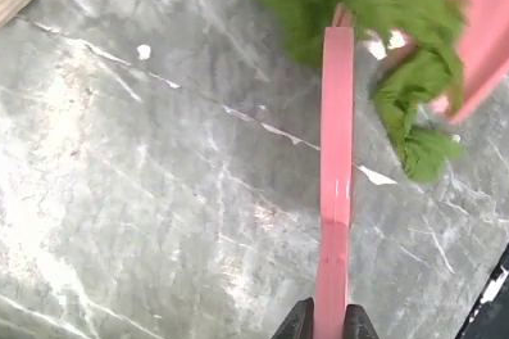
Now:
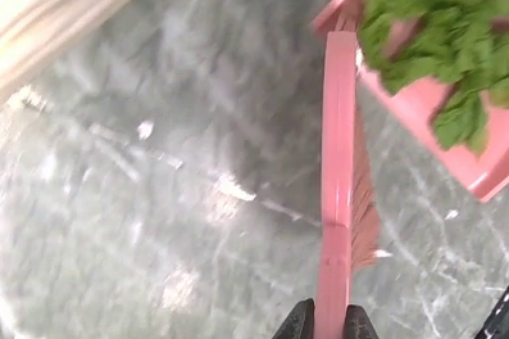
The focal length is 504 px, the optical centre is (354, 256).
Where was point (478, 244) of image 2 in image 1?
[486, 172]
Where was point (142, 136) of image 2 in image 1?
[142, 58]
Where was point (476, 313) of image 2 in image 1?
[490, 248]
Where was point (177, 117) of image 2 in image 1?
[173, 39]
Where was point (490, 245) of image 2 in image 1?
[499, 174]
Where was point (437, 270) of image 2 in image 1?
[445, 199]
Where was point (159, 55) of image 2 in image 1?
out of view
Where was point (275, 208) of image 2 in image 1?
[274, 131]
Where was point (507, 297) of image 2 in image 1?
out of view
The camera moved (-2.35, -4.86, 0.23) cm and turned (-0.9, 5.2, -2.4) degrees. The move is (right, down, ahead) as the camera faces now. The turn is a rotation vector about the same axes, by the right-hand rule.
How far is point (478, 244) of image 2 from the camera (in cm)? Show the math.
Match in image 1: (486, 172)
Lens distortion: small
With the camera's turn undone = (486, 172) rotated by (0.9, -5.2, 2.4) degrees = (442, 170)
Shift in y = 170 - 244 = -74 px
Pixels from centre = 170 - 256 = -86 px
Depth = (focal length * move down - pixels from centre * move ahead) / shift = (504 * (-4.86) - (-86) * 0.23) / (-74) = (-2449.44 - (-19.78)) / (-74) = -2429.66 / (-74) = 32.8 cm
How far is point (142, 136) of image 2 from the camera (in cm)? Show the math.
Match in image 1: (142, 58)
Lens distortion: small
With the camera's turn undone = (142, 58) rotated by (0.9, -5.2, 2.4) degrees = (94, 30)
Shift in y = 30 - 136 = -106 px
Pixels from centre = 30 - 256 = -226 px
Depth = (focal length * move down - pixels from centre * move ahead) / shift = (504 * (-4.86) - (-226) * 0.23) / (-106) = (-2449.44 - (-51.98)) / (-106) = -2397.46 / (-106) = 22.6 cm
